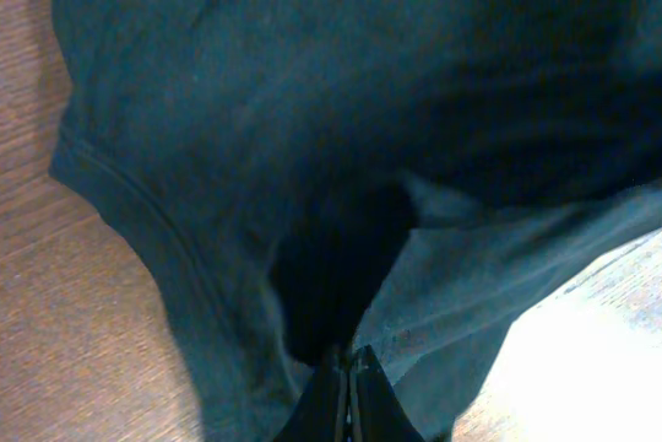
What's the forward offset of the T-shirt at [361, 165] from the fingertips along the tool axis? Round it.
13 cm.
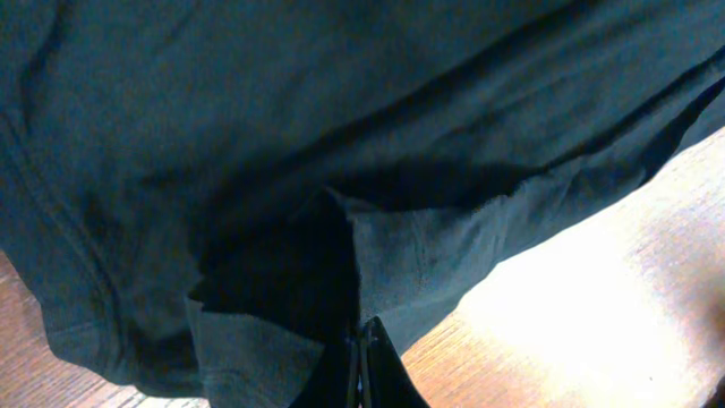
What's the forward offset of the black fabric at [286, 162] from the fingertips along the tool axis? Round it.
8 cm.
